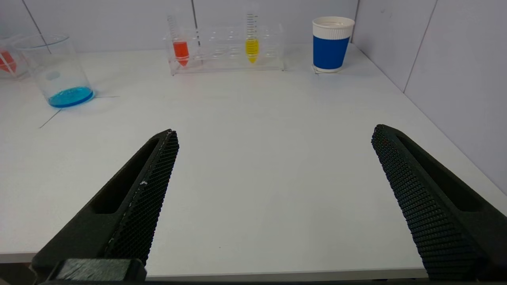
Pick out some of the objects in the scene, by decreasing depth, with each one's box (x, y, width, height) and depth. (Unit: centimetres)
clear test tube rack: [164, 25, 120, 51]; 53.3 cm
test tube: [167, 15, 22, 51]; 51.6 cm
test tube: [245, 2, 14, 62]; 51.3 cm
blue paper cup: [313, 16, 42, 57]; 46.3 cm
clear plastic cup: [14, 34, 80, 74]; 39.8 cm

